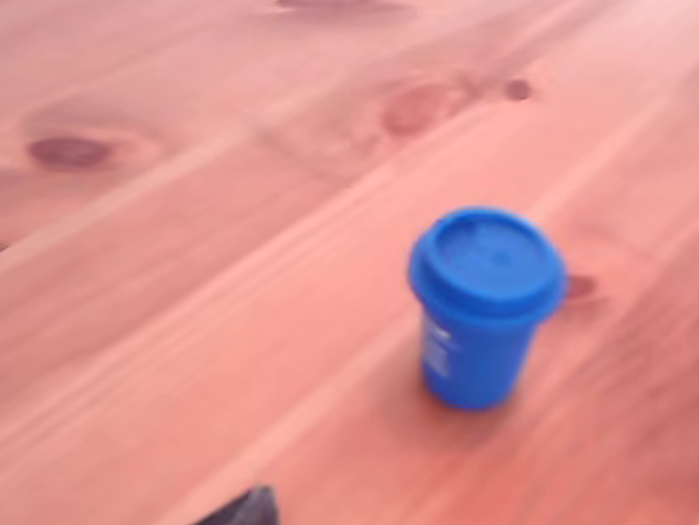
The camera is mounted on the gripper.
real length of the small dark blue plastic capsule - 49 mm
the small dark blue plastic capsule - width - 31 mm
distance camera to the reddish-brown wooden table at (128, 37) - 335 mm
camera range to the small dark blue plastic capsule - 208 mm
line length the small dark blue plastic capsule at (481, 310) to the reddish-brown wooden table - 202 mm
